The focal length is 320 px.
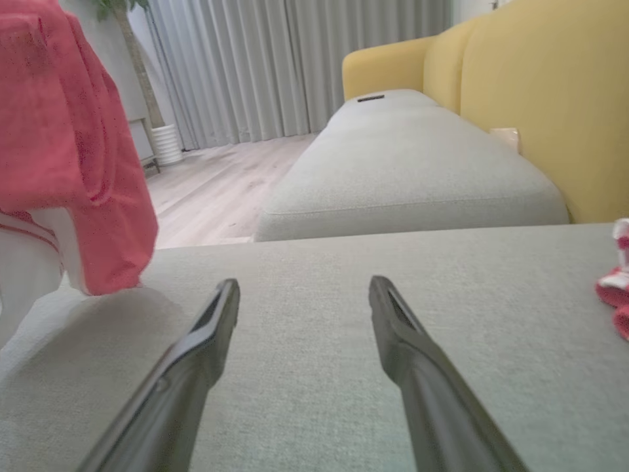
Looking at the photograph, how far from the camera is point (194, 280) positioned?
33.5cm

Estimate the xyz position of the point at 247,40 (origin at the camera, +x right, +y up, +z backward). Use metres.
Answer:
(-0.681, 1.989, -3.400)

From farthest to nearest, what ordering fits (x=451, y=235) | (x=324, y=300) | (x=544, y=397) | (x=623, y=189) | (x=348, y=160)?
(x=348, y=160), (x=623, y=189), (x=451, y=235), (x=324, y=300), (x=544, y=397)

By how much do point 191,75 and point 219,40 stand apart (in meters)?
0.489

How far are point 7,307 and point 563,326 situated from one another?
1.254 feet

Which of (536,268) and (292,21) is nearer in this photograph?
(536,268)

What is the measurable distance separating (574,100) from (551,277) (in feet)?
1.522

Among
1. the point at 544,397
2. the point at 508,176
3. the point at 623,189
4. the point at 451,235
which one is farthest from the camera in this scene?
the point at 508,176

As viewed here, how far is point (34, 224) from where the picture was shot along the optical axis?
0.223 meters

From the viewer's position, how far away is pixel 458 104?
1.432m

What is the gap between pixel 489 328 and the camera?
21.3cm

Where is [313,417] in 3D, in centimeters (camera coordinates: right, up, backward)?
(0.0, -10.1, -17.1)

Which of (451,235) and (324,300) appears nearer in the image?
(324,300)

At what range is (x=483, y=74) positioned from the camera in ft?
3.539

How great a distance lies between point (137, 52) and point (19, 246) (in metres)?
3.572

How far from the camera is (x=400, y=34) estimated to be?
319.2cm

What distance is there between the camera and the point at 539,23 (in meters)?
0.694

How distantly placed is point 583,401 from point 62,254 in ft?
1.160

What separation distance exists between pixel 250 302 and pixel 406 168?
476 millimetres

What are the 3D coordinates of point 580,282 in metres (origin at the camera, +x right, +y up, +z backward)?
(0.201, -0.036, -0.247)

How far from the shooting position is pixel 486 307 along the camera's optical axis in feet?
0.761

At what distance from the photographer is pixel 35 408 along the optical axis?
0.670 feet
